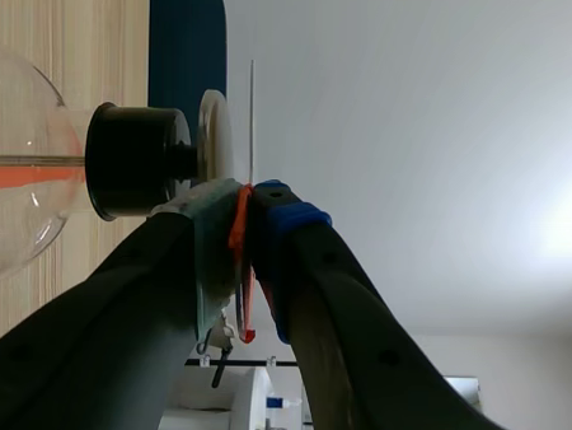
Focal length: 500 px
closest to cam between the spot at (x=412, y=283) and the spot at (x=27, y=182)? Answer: spot at (x=27, y=182)
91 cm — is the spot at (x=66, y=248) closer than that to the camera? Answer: yes
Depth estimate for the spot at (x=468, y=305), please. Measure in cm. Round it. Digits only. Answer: 229
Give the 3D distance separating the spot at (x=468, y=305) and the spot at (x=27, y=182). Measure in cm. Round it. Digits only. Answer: 237
